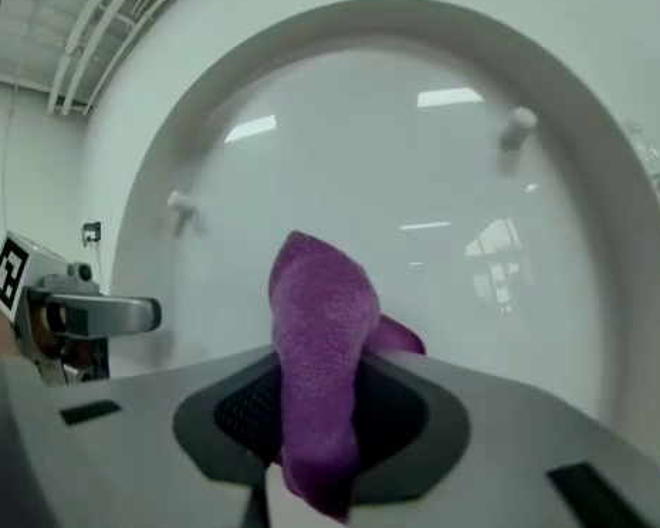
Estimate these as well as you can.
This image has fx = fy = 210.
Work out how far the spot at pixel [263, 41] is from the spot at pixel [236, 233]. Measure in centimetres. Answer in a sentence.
A straight line from the spot at pixel [263, 41] to the spot at pixel [236, 233] would be 18.8 centimeters long.
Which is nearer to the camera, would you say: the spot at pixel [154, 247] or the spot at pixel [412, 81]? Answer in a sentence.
Between the spot at pixel [412, 81] and the spot at pixel [154, 247], the nearer to the camera turns out to be the spot at pixel [412, 81].
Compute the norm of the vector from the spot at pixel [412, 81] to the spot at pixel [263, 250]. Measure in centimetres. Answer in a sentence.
The distance of the spot at pixel [412, 81] from the spot at pixel [263, 250] is about 17.3 centimeters.
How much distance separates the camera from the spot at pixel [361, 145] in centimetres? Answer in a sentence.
The camera sees the spot at pixel [361, 145] at a depth of 13.5 centimeters.
